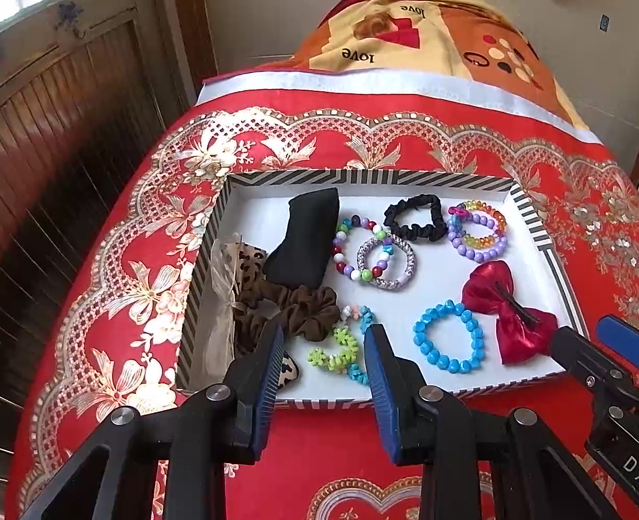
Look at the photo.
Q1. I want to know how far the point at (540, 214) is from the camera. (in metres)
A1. 0.332 metres

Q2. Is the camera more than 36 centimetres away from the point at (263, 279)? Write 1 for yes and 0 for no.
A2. 0

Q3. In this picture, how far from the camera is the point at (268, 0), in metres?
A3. 0.557 metres

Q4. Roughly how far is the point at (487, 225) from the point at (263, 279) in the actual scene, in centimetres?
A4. 24.0 centimetres

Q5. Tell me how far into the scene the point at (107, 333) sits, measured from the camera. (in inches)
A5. 9.8 inches

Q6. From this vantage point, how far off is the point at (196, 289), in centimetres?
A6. 24.3 centimetres

